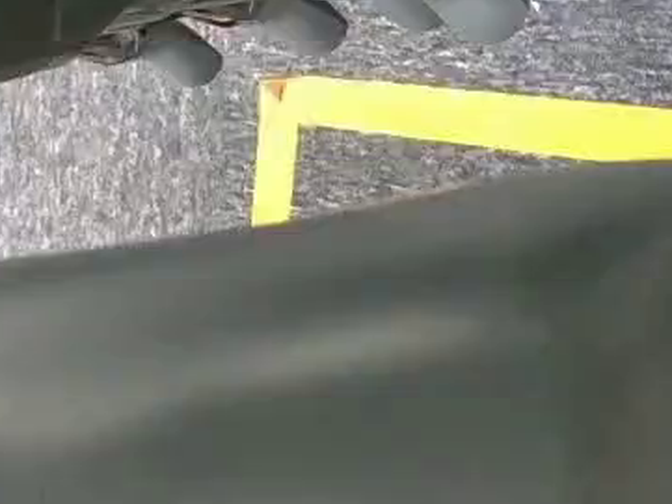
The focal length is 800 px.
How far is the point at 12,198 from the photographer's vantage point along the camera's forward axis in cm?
91.7

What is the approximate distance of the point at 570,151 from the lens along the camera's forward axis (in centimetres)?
59.5

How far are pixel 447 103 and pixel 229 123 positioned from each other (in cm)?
22.2

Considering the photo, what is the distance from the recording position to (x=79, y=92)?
33.20 inches

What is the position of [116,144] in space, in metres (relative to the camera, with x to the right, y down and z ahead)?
(-0.232, -0.114, 0.828)

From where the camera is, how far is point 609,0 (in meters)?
0.567

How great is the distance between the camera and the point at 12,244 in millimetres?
928

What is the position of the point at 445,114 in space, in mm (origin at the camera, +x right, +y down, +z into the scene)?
(88, -112, 646)

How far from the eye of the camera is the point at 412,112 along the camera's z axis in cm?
65.9

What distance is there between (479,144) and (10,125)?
22.11 inches

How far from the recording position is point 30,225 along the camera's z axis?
35.80 inches

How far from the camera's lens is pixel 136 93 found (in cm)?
80.6

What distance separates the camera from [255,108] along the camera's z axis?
74.0 cm

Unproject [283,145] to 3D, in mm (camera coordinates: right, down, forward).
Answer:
(-49, -98, 731)
